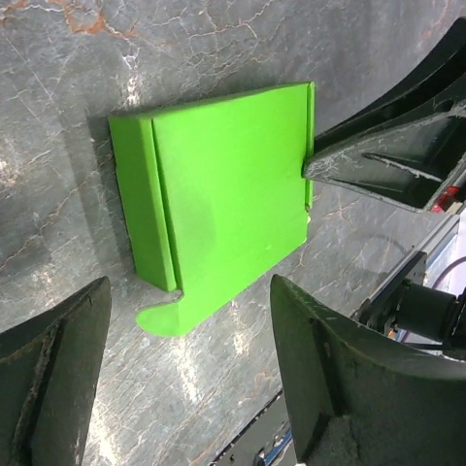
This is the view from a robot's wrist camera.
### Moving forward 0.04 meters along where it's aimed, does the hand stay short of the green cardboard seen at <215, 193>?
Yep.

